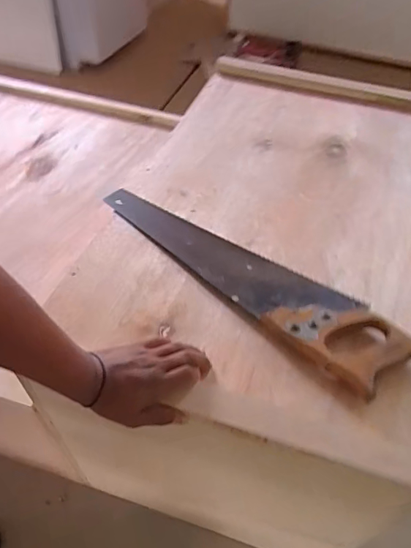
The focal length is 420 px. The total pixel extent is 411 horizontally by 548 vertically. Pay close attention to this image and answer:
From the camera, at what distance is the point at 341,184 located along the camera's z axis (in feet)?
2.571

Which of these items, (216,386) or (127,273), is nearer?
(216,386)

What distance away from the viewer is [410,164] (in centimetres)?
84.9

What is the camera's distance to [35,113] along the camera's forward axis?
1.253m

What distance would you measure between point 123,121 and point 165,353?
37.05 inches

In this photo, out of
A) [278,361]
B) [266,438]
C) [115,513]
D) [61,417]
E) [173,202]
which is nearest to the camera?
[266,438]

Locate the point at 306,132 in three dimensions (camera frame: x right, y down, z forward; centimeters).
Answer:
(20.7, -28.0, 93.1)

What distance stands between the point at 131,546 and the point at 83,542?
0.106m

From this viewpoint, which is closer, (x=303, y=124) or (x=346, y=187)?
(x=346, y=187)

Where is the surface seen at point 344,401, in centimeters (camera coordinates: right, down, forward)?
(16.6, 15.4, 48.4)

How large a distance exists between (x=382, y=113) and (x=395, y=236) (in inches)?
16.02

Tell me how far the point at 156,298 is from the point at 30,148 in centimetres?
74.9

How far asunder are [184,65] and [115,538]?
2.290 meters

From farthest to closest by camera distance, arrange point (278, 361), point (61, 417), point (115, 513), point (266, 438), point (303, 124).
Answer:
point (303, 124), point (115, 513), point (61, 417), point (278, 361), point (266, 438)

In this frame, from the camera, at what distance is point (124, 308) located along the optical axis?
1.889 feet

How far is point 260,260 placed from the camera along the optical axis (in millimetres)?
643

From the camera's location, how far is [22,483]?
88.0 centimetres

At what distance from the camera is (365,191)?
2.554 feet

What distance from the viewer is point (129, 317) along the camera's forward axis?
1.854ft

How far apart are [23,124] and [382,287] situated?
3.442 feet

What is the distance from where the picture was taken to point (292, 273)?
2.052 ft

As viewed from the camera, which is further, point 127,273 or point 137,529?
point 137,529

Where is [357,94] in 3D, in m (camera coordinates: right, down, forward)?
(0.343, -0.391, 1.037)
